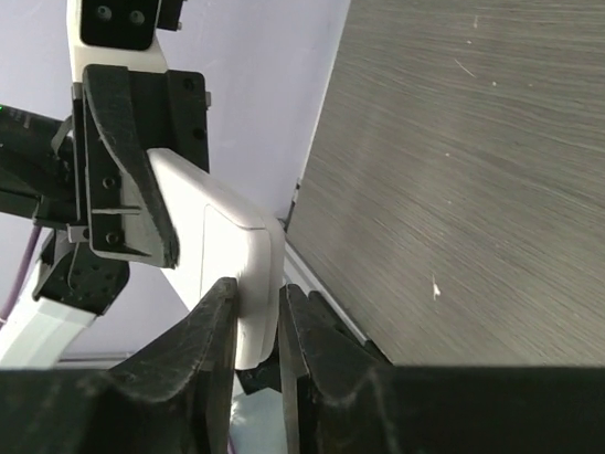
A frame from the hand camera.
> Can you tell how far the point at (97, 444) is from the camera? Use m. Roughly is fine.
0.04 m
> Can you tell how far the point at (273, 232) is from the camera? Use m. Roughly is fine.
0.14 m
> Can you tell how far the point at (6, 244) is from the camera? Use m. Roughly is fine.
0.66 m
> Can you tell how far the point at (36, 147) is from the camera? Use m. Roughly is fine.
0.30 m
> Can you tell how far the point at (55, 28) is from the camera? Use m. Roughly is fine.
0.58 m
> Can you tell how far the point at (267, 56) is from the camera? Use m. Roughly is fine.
0.70 m
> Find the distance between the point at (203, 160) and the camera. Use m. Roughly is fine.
0.25 m
